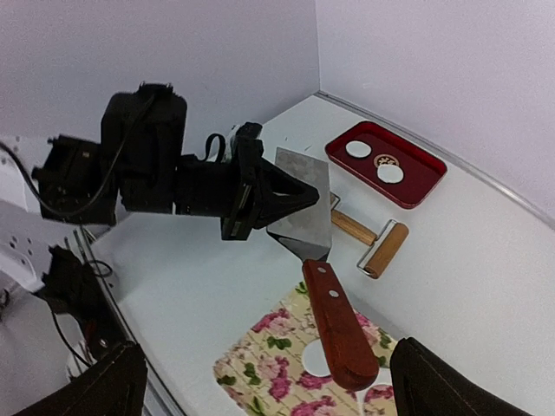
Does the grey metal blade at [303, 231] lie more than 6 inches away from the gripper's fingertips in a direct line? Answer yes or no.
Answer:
yes
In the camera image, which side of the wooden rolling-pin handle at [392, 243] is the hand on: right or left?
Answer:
left
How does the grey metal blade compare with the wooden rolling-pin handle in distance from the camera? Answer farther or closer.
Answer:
closer
